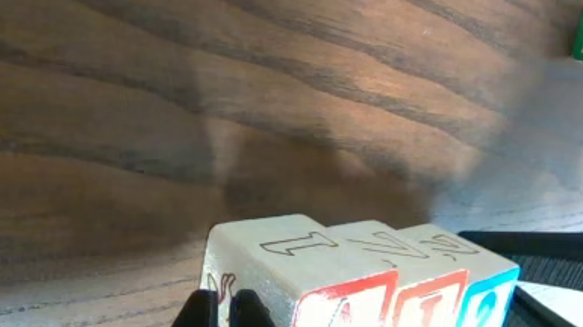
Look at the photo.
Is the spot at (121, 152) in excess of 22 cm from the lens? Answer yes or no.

no

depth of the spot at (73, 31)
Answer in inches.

Close to 3.0 in.

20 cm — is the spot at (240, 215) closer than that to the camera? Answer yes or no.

yes

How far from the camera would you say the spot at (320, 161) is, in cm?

About 12.8 cm.

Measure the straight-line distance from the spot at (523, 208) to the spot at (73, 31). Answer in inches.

I get 7.8 in.

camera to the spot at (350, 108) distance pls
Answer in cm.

About 12.8 cm from the camera.

